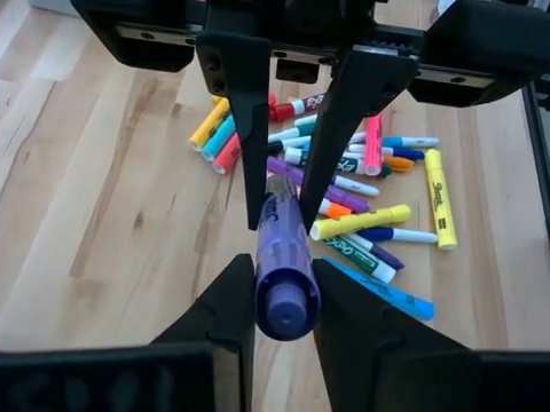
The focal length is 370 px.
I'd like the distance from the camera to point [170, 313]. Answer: 33.6 cm.
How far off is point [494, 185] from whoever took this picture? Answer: 45.1 cm.
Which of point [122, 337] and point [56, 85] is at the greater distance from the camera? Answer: Point [56, 85].
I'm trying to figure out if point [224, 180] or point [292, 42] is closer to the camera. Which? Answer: Point [292, 42].
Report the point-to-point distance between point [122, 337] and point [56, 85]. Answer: 30.3 cm.
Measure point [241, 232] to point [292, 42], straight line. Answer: 24.6 cm.
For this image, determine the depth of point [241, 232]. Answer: 37.9 cm.
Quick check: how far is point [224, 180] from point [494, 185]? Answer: 31.8 cm.
